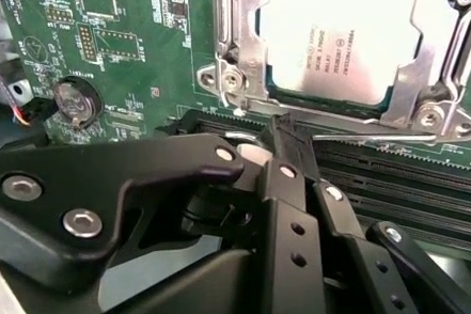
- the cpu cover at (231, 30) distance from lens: 14.3 centimetres
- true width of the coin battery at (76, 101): 2.2 centimetres
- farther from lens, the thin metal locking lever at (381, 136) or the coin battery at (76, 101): The coin battery
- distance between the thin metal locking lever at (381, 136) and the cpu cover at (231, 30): 6.4 centimetres
